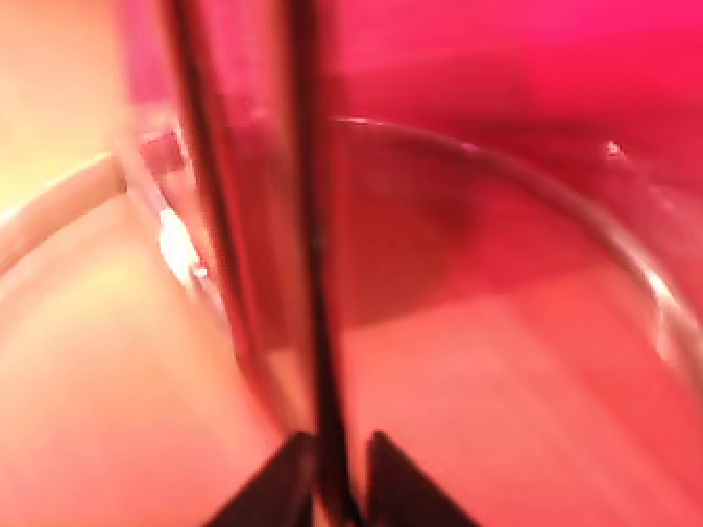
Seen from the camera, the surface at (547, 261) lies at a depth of 6.4in.
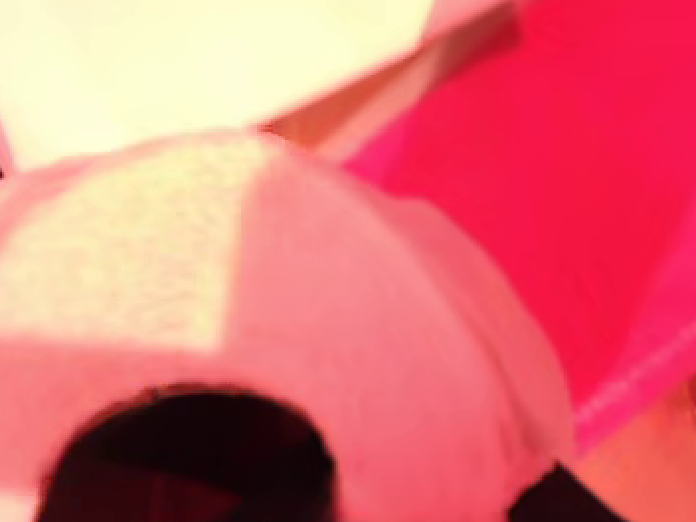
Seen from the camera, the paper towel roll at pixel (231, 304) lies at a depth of 4.0in.
